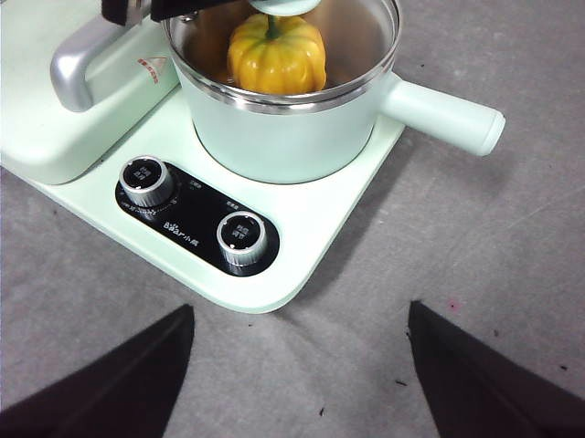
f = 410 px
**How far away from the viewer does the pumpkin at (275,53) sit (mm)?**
314

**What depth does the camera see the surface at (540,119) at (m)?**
0.432

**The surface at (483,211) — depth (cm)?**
37.8

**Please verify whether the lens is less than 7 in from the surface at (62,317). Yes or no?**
No.

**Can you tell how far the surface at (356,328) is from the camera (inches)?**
12.8

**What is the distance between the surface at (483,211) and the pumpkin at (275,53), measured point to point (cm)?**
23.0

